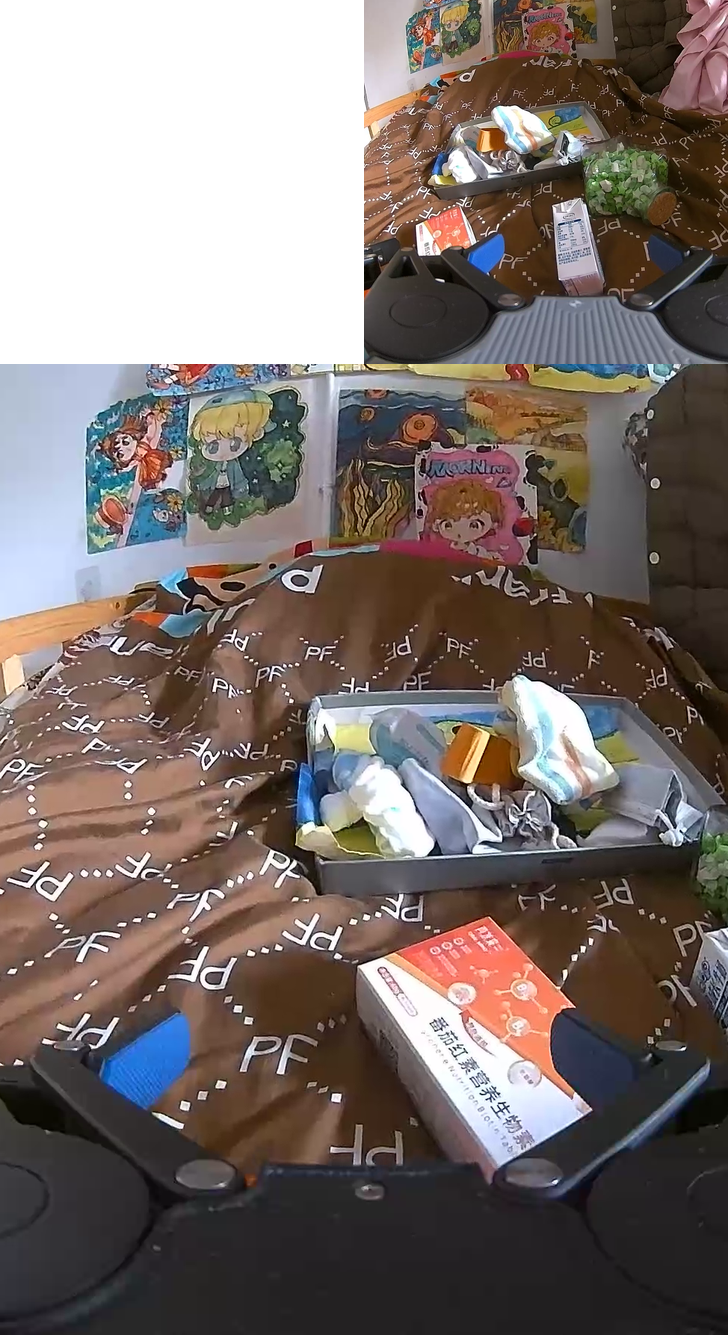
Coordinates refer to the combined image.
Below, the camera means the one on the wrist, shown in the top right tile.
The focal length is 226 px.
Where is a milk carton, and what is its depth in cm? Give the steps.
Position in the image: (577, 247)
Edge pixels: (555, 253), (596, 243)
Size in pixels = sqrt((596 - 555)^2 + (253 - 243)^2) = 42 px
True size ≈ 4.2 cm
Distance from the camera = focal length * true size / size in pixels = 226 * 4.2 / 42 = 22.6 cm
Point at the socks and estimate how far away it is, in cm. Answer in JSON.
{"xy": [521, 131], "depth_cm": 39.6}
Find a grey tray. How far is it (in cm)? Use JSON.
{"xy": [513, 182], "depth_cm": 38.7}
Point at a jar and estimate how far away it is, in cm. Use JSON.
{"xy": [627, 178], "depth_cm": 29.1}
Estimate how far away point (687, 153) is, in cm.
35.5
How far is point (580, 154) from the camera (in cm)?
37.2
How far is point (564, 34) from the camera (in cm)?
93.3
